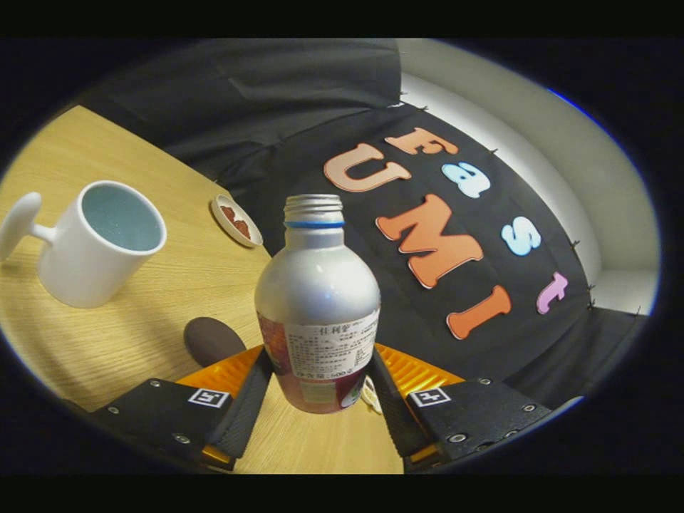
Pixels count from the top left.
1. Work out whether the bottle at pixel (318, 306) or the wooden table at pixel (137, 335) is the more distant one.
The wooden table
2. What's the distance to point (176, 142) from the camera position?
61.8 cm
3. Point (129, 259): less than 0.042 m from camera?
No
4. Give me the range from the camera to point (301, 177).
94.3 cm
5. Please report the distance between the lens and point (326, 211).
10.2 cm
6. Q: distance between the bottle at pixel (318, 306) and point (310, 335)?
1.7 cm
